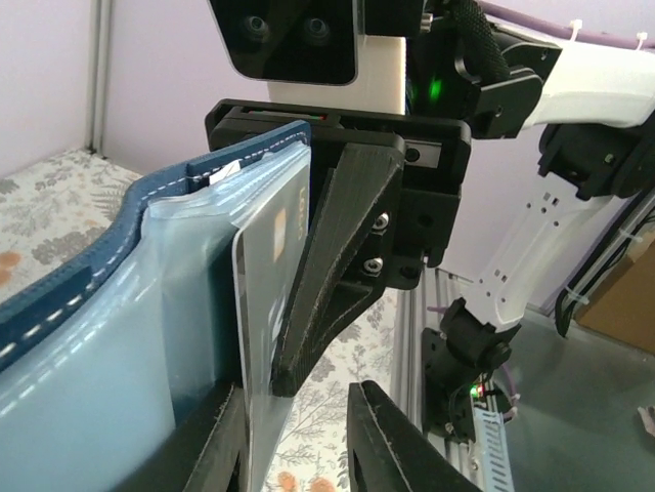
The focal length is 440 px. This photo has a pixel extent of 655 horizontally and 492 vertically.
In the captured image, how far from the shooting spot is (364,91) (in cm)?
16.4

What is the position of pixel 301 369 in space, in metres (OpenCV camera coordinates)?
(-0.008, 0.035, 0.126)

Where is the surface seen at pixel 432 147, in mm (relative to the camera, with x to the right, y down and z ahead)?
(37, -36, 163)

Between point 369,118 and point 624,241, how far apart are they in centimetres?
83.4

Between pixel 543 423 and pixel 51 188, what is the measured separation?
87.0 cm

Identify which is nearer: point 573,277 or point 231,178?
point 231,178

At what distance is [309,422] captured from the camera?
53.3 cm

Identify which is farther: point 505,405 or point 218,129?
point 505,405

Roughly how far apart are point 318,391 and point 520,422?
304 mm

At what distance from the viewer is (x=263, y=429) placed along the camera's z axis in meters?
0.116

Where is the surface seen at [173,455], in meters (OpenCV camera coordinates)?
(-0.021, 0.029, 0.060)

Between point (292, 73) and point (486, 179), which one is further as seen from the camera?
point (486, 179)

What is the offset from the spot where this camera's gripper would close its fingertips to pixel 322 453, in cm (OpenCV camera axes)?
(0.0, 20.3, 41.1)

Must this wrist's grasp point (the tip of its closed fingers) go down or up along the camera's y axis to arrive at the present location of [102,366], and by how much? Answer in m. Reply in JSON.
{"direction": "up", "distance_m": 0.018}

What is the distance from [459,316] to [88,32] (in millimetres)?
794

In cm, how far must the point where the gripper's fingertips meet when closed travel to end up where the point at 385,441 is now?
3.3

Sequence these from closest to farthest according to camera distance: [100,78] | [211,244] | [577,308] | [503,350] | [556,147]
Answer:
[211,244] < [556,147] < [503,350] < [100,78] < [577,308]

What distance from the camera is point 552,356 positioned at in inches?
32.26

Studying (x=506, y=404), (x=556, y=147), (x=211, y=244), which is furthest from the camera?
(x=506, y=404)

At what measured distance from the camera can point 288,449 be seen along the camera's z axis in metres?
0.495

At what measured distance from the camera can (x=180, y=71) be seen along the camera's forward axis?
818 millimetres

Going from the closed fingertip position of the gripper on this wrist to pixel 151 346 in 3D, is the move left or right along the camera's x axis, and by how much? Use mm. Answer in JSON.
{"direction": "left", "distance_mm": 20}

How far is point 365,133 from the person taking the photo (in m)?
0.156

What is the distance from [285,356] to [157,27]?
2.776 ft

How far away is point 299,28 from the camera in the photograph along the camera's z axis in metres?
0.130

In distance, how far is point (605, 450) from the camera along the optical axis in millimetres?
669

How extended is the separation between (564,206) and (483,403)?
32.5 cm
